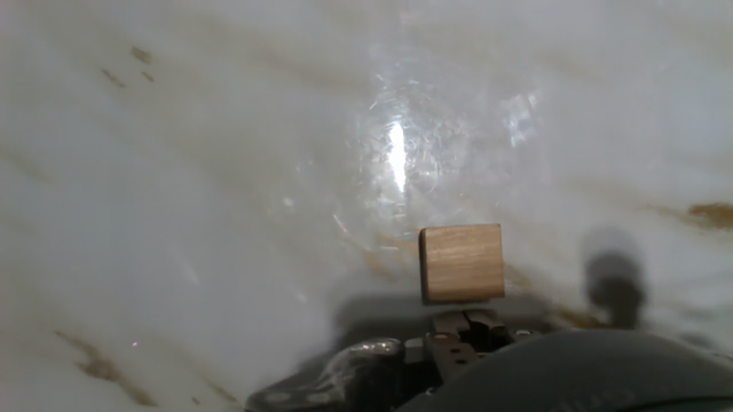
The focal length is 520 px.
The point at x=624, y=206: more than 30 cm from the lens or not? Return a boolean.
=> false
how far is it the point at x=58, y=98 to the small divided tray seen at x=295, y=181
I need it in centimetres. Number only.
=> not visible
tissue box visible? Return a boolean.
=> false
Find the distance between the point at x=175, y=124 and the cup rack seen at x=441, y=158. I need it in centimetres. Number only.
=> cup rack not found
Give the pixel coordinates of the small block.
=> x=460, y=262
